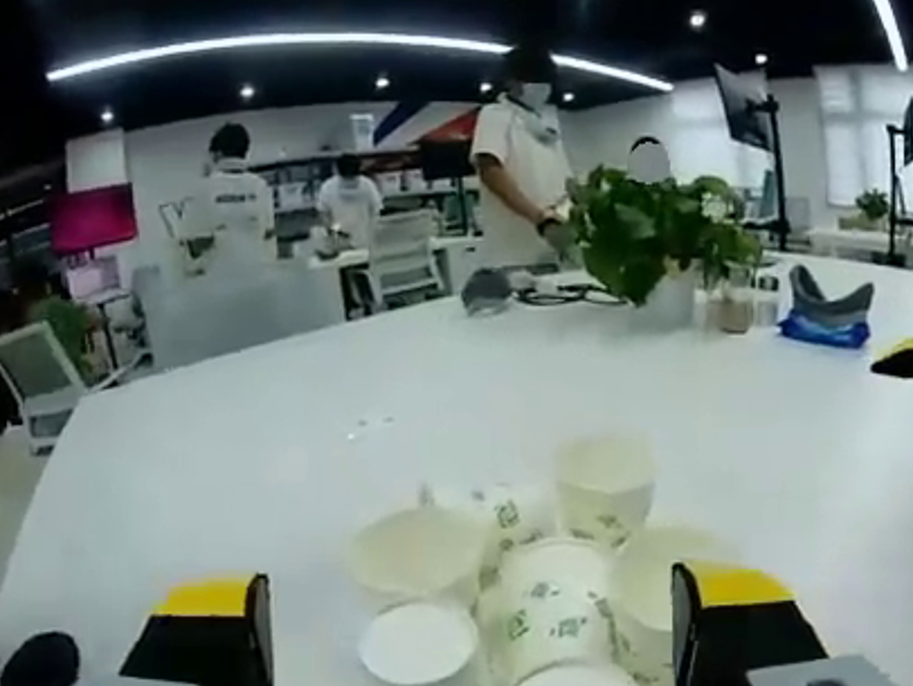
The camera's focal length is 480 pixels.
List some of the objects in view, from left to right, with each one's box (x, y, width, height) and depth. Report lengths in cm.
- pink monitor screen: [52, 184, 85, 70]; 193.8 cm
- white paper cup: [346, 506, 140, 101]; 23.4 cm
- white office chair: [369, 209, 79, 101]; 306.6 cm
- white paper cup: [418, 484, 137, 105]; 30.6 cm
- black computer monitor: [418, 139, 54, 43]; 394.4 cm
- white paper cup: [492, 540, 124, 146]; 21.2 cm
- white paper cup: [558, 434, 99, 115]; 27.9 cm
- green potted plant: [571, 166, 189, 160]; 76.1 cm
- black computer monitor: [715, 65, 59, 88]; 173.0 cm
- small glass jar: [717, 265, 39, 68]; 77.0 cm
- blue wipes package: [780, 313, 90, 36]; 68.9 cm

